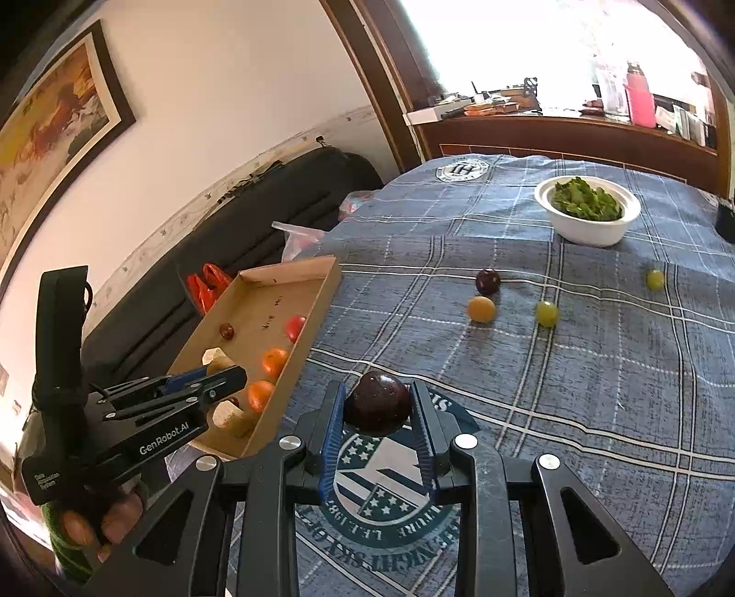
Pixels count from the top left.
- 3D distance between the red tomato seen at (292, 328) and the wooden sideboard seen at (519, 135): 86cm
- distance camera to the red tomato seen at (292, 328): 32cm
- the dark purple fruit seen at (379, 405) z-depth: 11cm
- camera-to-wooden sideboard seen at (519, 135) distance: 66cm
